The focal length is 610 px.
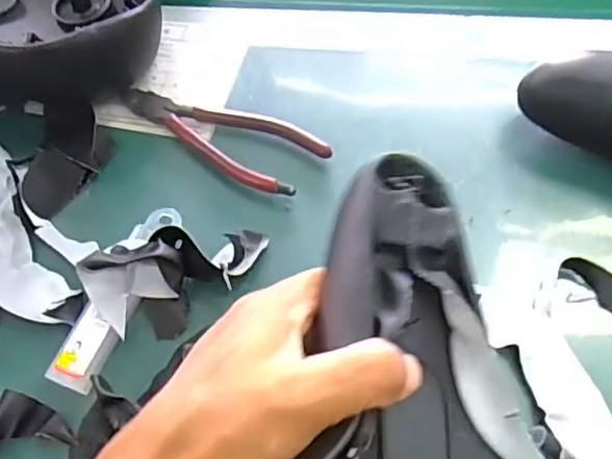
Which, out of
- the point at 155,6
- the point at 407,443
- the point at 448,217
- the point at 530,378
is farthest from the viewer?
the point at 155,6

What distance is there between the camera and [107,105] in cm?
44.3

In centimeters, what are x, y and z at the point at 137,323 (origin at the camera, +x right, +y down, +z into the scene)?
(-10.2, 5.7, 36.0)

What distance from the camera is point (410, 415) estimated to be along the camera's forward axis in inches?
8.84

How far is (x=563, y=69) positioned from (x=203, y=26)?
10.77 inches

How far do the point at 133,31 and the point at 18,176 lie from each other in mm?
127

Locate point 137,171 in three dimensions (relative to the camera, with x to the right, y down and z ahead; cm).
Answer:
(-11.6, -4.0, 41.7)

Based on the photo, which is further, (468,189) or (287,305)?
(468,189)

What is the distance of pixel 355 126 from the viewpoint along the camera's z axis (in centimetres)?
42.3

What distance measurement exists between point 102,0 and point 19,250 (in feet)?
0.60

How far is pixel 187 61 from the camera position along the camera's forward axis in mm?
474

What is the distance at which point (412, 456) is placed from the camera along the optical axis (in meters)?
0.22

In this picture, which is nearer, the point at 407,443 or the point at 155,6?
the point at 407,443

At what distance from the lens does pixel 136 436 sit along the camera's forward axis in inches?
7.72

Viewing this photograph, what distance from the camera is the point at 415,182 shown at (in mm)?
256

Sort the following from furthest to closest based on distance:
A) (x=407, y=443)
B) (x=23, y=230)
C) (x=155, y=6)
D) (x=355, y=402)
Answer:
(x=155, y=6) → (x=23, y=230) → (x=407, y=443) → (x=355, y=402)

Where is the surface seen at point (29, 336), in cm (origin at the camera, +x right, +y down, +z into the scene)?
(-16.9, 6.5, 36.0)

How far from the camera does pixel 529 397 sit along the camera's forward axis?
31.8cm

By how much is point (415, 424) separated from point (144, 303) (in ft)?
0.65

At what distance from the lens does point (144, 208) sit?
0.40m

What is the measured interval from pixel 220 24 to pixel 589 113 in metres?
0.28

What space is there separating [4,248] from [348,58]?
0.28 metres

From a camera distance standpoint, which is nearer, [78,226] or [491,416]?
[491,416]
